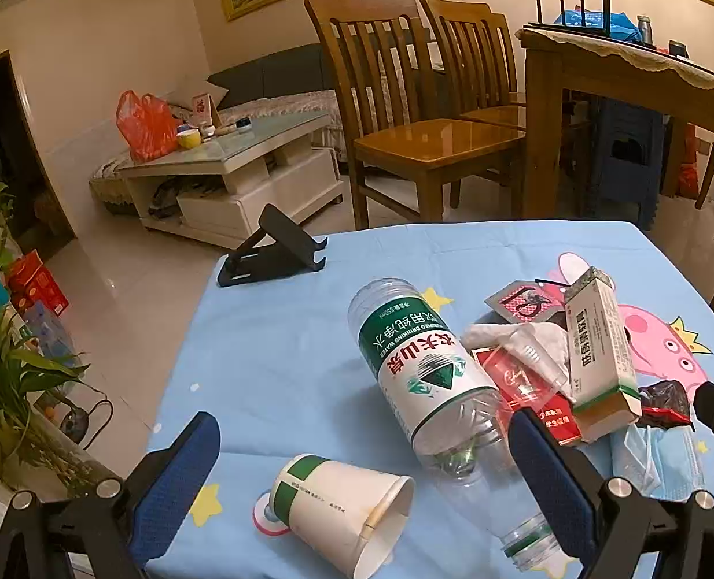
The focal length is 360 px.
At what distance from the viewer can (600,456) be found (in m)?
0.197

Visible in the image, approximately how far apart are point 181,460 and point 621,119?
1631 millimetres

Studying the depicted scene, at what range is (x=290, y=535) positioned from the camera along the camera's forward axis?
201mm

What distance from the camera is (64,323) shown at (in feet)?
4.464

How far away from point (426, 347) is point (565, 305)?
18.6cm

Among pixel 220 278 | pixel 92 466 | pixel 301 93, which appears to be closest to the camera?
pixel 220 278

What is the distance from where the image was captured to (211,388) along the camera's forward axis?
321 millimetres

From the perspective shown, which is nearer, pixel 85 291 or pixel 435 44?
pixel 435 44

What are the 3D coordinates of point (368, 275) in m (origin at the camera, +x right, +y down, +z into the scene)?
(0.013, -0.017, 0.420)

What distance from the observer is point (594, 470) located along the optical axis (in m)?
0.065

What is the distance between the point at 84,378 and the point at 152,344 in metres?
0.348

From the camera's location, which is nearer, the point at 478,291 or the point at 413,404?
the point at 413,404

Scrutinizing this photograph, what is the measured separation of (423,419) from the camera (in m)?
0.187

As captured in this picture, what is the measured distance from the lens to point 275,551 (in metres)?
0.192

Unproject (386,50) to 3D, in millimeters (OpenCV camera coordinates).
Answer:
(96, -810, 998)

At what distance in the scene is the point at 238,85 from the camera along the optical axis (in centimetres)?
268.7

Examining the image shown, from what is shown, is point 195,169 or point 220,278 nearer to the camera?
point 220,278

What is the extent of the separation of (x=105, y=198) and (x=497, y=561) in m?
3.197

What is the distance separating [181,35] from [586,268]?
13.069 feet

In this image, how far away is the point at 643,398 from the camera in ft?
0.641

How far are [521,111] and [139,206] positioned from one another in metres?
2.081

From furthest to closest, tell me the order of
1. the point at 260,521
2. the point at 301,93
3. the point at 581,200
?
the point at 301,93 > the point at 581,200 > the point at 260,521

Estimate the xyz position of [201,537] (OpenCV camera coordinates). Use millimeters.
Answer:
(-120, 185, 202)
